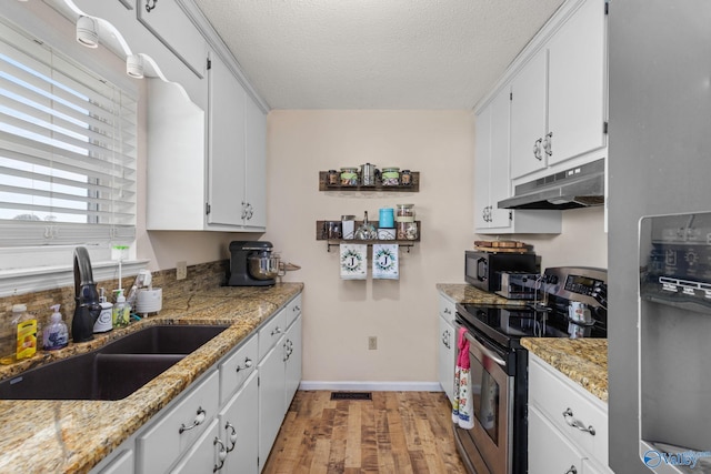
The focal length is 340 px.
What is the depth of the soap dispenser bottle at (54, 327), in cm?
117.1
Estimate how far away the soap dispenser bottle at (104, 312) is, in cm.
135.8
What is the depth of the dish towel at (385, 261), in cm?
280.1
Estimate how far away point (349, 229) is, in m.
2.816
